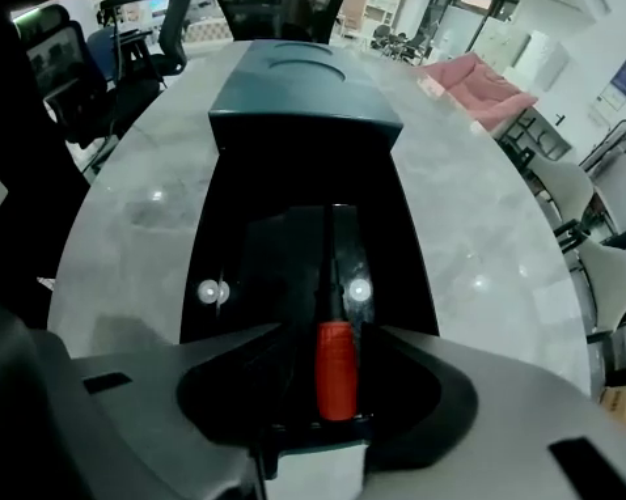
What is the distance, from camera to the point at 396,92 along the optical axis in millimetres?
322

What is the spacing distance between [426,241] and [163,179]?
0.294 m

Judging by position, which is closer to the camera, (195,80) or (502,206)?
(502,206)

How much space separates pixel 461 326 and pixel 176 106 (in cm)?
47.8

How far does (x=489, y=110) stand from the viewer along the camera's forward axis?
631 millimetres

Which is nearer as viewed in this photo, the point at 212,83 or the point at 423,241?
the point at 423,241

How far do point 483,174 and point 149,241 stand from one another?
46.3 centimetres

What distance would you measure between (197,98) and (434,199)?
388 mm

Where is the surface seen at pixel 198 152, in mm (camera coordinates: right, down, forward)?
(-138, -112, 202)

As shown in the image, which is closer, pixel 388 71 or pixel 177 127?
pixel 177 127

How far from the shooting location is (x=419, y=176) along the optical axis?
0.222 metres

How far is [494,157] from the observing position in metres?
0.277

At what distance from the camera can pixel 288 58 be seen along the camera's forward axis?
17.1 centimetres

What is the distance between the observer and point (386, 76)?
35.9 centimetres

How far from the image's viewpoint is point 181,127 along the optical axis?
8.54 inches

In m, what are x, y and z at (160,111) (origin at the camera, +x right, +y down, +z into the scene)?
(-0.251, -0.211, 0.230)

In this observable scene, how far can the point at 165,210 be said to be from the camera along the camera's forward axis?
0.569ft

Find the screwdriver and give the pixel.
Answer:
[335, 369]
